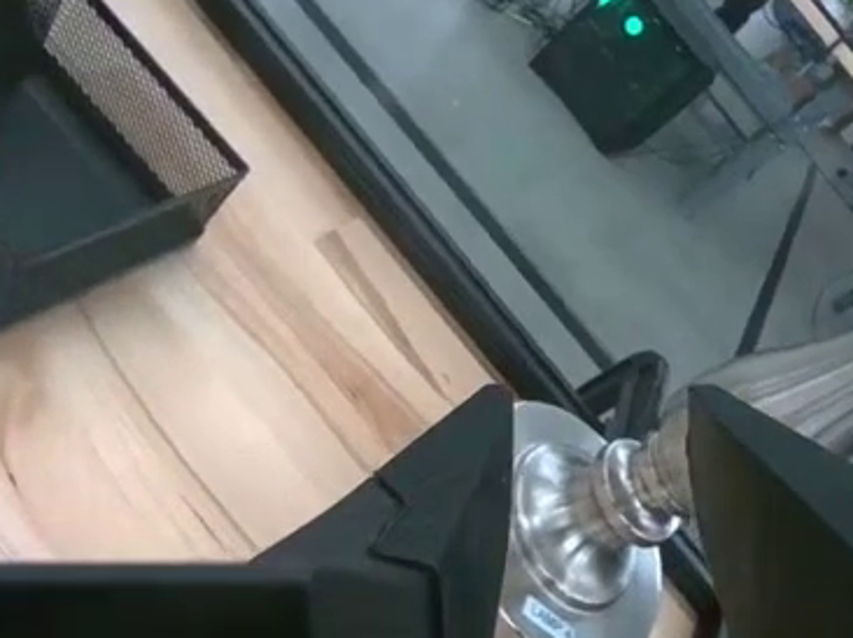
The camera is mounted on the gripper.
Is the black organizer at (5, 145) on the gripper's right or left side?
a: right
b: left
b
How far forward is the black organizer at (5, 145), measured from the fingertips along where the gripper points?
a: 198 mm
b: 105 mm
a
